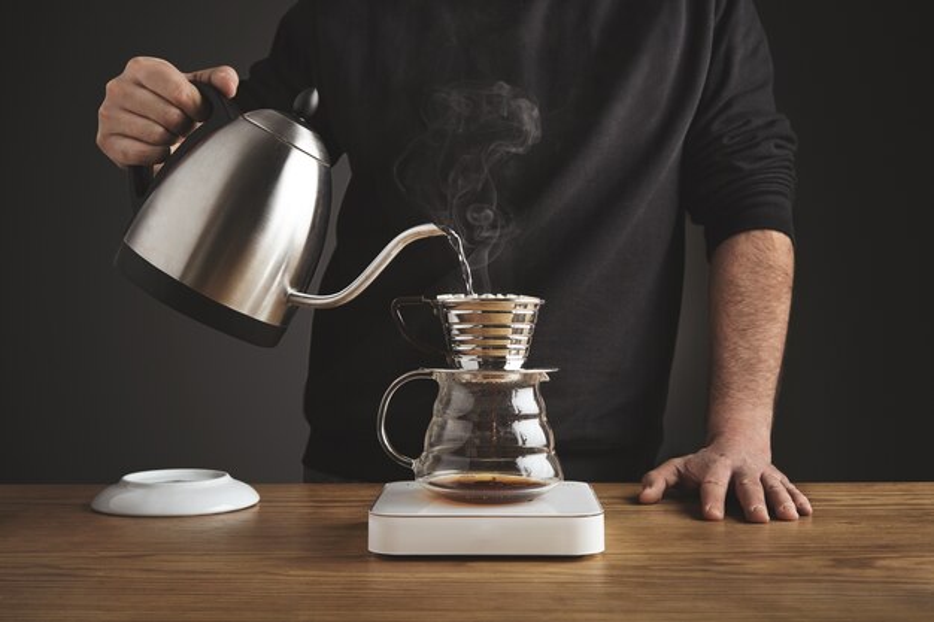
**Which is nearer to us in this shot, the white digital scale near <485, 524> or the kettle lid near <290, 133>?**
the white digital scale

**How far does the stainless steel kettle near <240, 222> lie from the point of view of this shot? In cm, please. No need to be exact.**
124 cm

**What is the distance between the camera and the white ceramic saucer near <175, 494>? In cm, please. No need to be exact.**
124 cm

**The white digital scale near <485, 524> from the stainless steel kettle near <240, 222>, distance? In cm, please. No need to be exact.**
32 cm

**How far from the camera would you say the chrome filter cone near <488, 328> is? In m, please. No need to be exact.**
1.14 m

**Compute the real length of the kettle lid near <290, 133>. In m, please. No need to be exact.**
0.07 m

